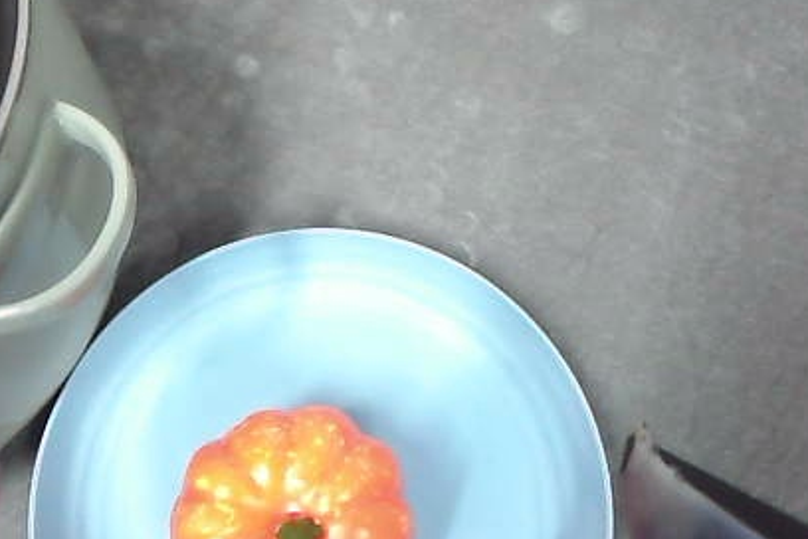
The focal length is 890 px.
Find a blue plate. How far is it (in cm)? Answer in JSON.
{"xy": [369, 323], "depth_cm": 35.3}
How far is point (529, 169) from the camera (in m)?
0.381
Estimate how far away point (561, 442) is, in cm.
32.5
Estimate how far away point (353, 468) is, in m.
0.279
